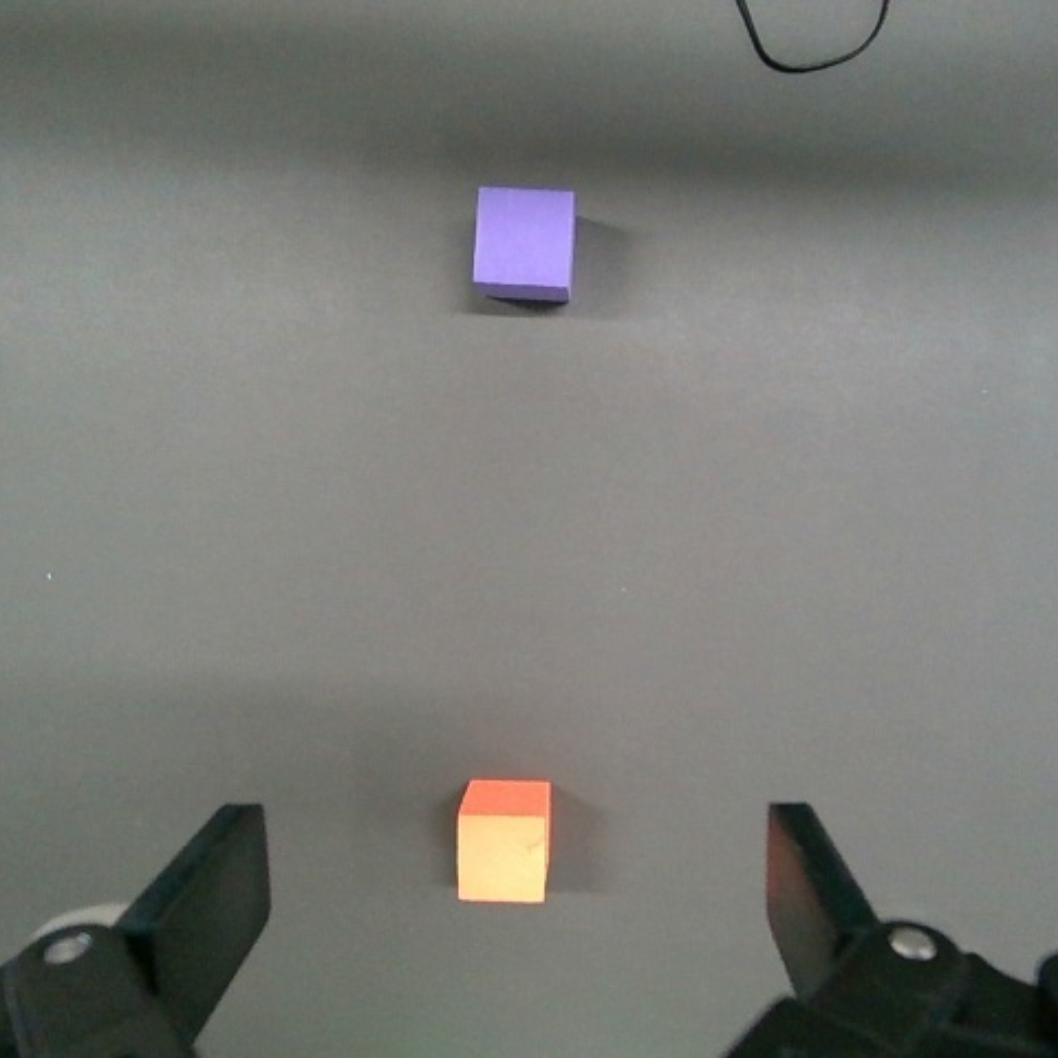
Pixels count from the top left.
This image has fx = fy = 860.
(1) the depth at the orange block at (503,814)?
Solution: 58 cm.
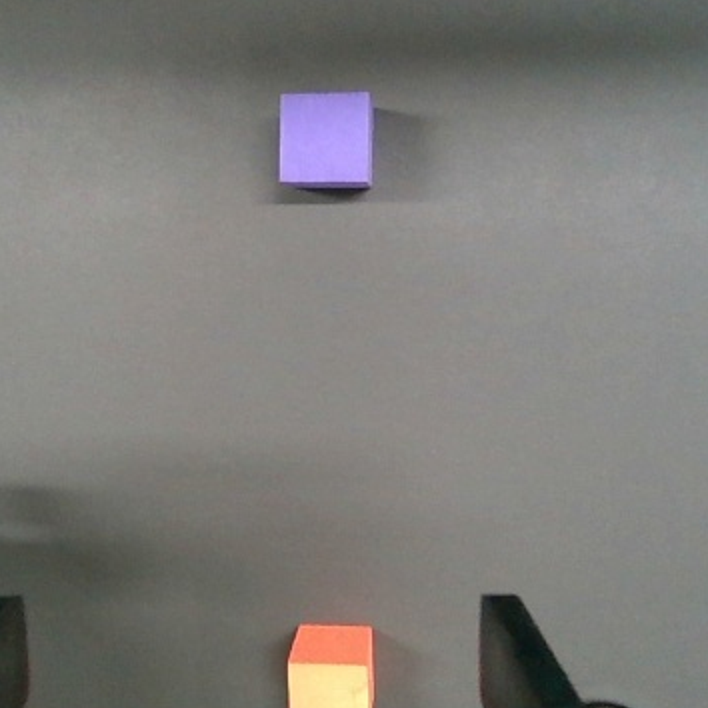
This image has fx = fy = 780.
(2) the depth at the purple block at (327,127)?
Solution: 52 cm.
